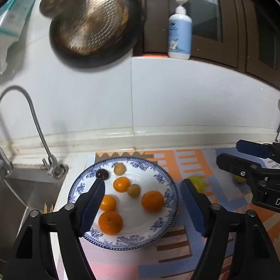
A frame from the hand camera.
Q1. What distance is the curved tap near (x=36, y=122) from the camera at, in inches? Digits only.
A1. 8.9

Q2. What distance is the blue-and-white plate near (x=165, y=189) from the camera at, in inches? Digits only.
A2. 9.7

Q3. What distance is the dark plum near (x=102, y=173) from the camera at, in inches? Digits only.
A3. 10.6

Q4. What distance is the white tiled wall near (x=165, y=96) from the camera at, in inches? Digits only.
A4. 12.6

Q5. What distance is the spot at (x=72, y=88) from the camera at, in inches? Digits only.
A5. 11.3

